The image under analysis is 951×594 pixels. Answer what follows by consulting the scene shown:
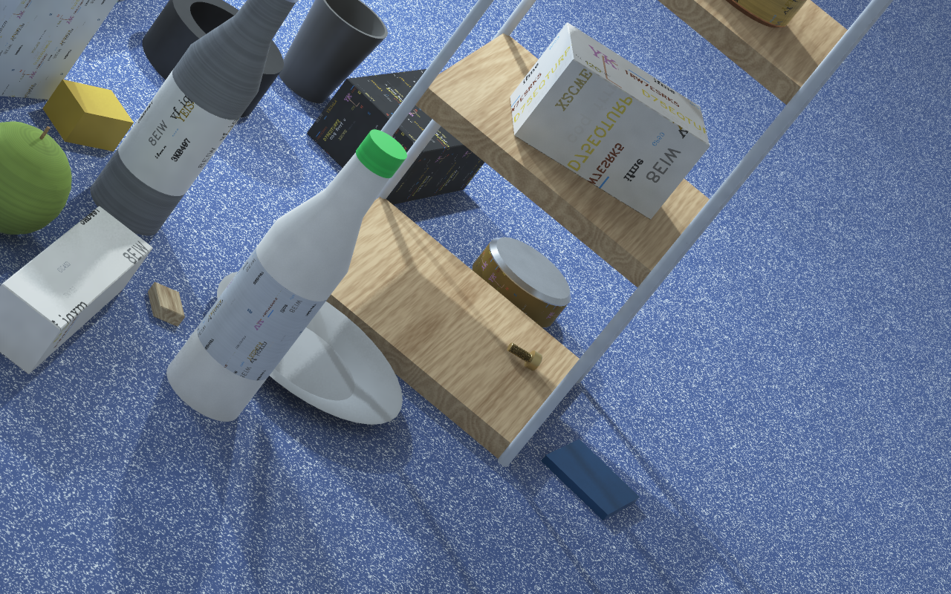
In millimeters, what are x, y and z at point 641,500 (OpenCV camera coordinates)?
(133, 163, 2292)

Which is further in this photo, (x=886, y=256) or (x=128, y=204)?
(x=886, y=256)

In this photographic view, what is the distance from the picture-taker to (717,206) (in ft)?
6.84

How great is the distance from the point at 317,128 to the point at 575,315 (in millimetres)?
281

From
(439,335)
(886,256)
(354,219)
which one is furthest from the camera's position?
(886,256)

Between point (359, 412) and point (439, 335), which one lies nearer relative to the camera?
point (359, 412)

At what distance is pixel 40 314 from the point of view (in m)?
1.85

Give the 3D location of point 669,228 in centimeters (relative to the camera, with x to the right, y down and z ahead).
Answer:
(15.0, -5.3, 221.1)

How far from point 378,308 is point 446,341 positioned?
0.217 ft

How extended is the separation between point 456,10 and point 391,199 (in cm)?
55.1

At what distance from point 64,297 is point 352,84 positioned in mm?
596

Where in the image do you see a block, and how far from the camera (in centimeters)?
(166, 304), 203.4 centimeters

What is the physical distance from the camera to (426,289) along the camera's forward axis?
2.31 metres

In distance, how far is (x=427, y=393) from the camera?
86.38 inches

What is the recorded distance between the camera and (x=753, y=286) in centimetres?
284.0

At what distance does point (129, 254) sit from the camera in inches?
78.30

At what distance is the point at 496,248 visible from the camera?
2.42 m

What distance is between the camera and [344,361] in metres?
2.15
